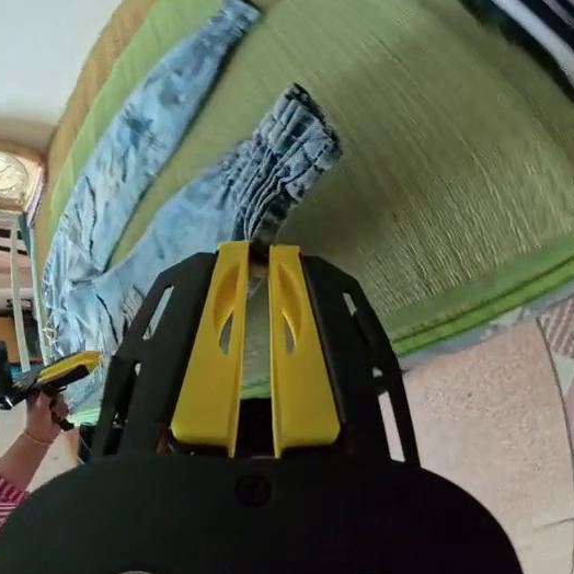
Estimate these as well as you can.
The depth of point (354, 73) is 10 inches.
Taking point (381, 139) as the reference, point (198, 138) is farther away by 5 inches.
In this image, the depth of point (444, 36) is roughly 8 inches.
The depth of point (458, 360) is 29 inches.
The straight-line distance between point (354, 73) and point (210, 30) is 11 inches.
